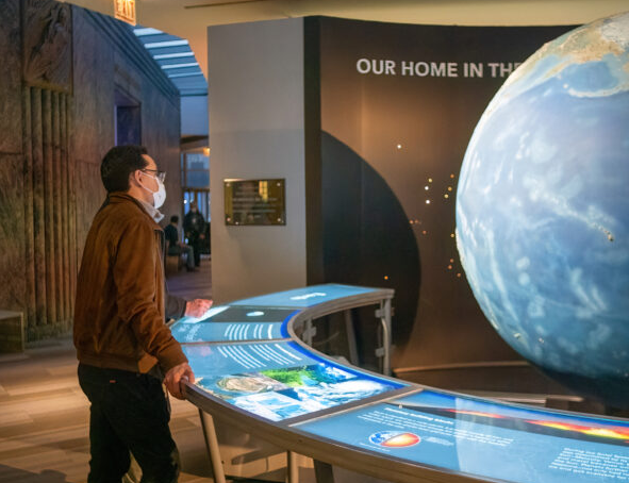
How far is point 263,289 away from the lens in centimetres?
594

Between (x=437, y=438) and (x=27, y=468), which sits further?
(x=27, y=468)

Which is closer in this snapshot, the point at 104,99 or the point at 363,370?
the point at 363,370

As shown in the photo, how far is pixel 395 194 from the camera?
5.88 meters

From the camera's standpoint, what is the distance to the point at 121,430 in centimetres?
225

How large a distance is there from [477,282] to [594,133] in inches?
33.0

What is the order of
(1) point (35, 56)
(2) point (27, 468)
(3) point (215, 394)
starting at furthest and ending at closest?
(1) point (35, 56), (2) point (27, 468), (3) point (215, 394)

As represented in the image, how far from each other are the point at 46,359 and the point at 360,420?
5569 mm

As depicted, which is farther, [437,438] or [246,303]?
[246,303]

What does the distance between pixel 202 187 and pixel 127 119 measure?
1147cm

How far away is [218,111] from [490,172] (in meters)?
3.79

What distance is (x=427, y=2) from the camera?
634 cm

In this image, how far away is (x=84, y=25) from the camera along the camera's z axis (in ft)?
28.1

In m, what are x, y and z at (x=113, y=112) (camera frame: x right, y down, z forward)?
(-3.04, -1.96, 9.84)

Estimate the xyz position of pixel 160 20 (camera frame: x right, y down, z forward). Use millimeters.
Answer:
(-1625, -2326, 6846)

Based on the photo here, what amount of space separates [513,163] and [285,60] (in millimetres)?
3592

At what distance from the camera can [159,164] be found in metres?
15.7

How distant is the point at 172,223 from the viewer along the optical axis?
49.5 ft

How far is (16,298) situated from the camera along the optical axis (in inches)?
288

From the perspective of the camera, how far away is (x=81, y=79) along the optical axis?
843cm

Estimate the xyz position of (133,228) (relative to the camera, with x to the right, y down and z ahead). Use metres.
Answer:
(-0.61, -0.05, 2.21)

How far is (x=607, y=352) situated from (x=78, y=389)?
4505 millimetres

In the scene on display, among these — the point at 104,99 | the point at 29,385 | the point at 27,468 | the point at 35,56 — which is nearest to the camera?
the point at 27,468
